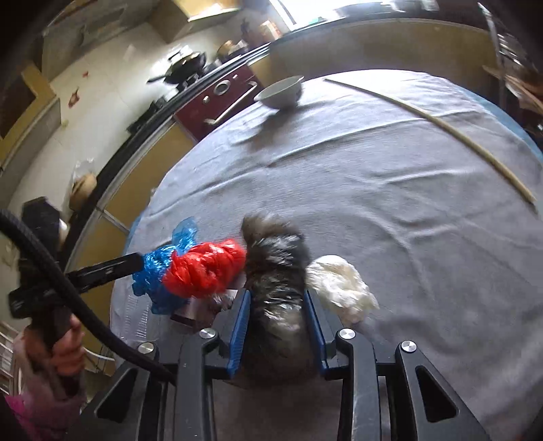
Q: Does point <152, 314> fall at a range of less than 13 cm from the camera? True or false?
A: false
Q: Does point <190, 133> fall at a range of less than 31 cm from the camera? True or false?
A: false
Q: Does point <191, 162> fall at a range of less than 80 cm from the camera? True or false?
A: true
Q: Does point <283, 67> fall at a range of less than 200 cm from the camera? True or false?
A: true
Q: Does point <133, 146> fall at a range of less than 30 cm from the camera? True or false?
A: false
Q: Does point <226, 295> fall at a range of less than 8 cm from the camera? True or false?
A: false
